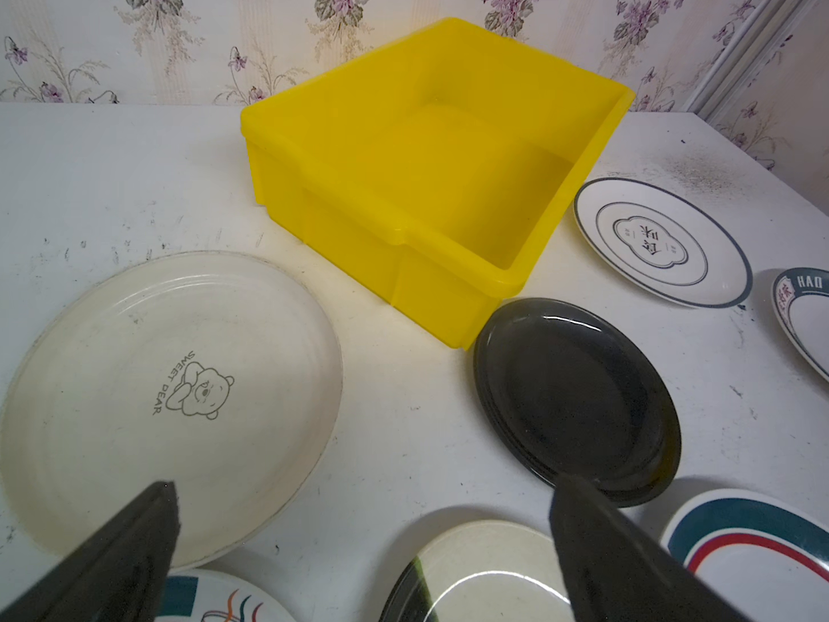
From this vantage point, how far off is the black plate at (x=576, y=400)? Report lengths in millimetres. Use a full sentence.

Measured from the camera, the black plate at (x=576, y=400) is 297mm away.

is the black plate at (x=576, y=400) on the gripper's right side
Reply YES or NO.

YES.

What direction, left or right, puts the gripper in line with the cream bear plate at (x=170, y=395)? Use a full sentence.

Aligning the TCP with the cream bear plate at (x=170, y=395) requires a shift to the left.

How much more must the gripper move forward for its fingers to be level with the cream bear plate at (x=170, y=395)? Report lengths in millimetres. Use a full sentence.

The cream bear plate at (x=170, y=395) lies ahead of the gripper tips, along the gripper axis, by 140mm.

